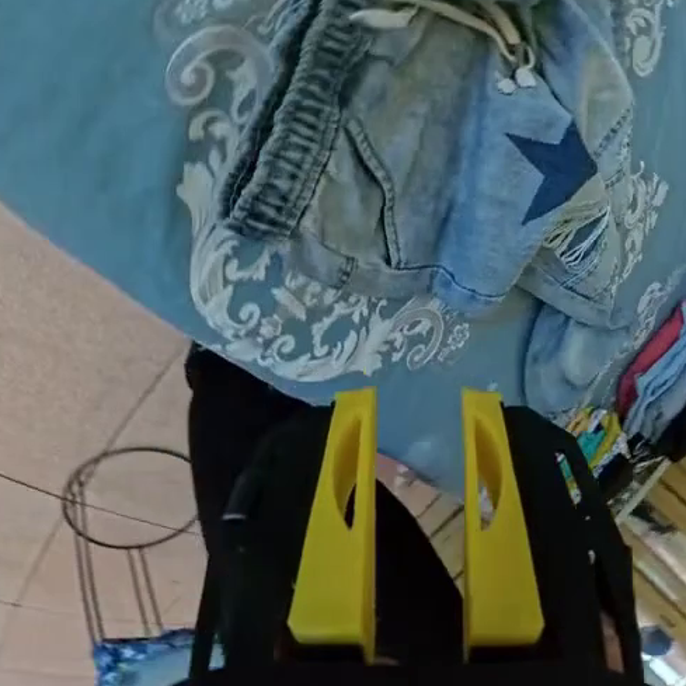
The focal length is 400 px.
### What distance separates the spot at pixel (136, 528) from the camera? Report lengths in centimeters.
163.4cm

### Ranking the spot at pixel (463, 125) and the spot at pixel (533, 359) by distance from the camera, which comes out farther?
the spot at pixel (533, 359)

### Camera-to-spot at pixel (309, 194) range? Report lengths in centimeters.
28.8cm

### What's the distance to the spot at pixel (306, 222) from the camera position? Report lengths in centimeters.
30.5cm

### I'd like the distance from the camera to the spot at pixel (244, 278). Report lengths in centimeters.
32.1cm

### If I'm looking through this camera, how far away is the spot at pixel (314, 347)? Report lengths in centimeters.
39.1cm

